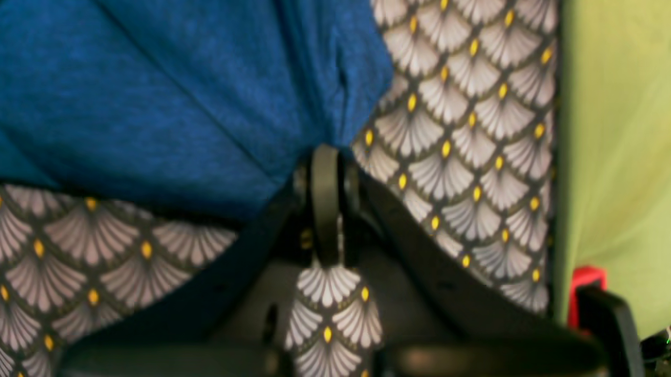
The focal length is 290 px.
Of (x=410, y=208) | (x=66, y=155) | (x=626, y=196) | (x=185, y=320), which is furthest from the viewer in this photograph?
(x=626, y=196)

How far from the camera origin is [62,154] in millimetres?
103

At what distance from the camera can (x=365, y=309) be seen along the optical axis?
0.469 feet

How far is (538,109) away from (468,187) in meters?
0.062

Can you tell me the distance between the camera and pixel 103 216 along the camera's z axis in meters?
0.116

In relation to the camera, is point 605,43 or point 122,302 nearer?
point 122,302

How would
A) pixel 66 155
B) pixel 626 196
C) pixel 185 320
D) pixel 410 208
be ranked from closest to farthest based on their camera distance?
pixel 185 320, pixel 66 155, pixel 410 208, pixel 626 196

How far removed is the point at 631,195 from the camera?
0.176 meters

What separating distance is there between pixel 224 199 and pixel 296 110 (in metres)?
0.047

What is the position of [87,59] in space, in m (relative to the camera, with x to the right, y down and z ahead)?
(-0.090, -0.047, 0.103)

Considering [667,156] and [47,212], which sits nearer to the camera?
[47,212]

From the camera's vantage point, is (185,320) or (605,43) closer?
(185,320)

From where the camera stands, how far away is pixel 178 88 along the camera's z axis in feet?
0.371

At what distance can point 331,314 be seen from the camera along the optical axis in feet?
0.455

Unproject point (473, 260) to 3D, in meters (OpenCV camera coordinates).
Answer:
(0.074, 0.039, 0.155)

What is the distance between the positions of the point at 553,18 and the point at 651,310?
20.2 cm

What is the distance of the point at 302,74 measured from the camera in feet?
0.384

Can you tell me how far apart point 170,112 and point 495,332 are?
12.4cm

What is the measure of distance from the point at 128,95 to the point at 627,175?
268mm

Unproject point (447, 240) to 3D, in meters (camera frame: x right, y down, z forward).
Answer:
(0.059, 0.027, 0.152)

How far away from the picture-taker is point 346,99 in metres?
0.119

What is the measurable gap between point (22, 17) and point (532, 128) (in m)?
0.226

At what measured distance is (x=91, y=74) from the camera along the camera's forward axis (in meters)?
0.104
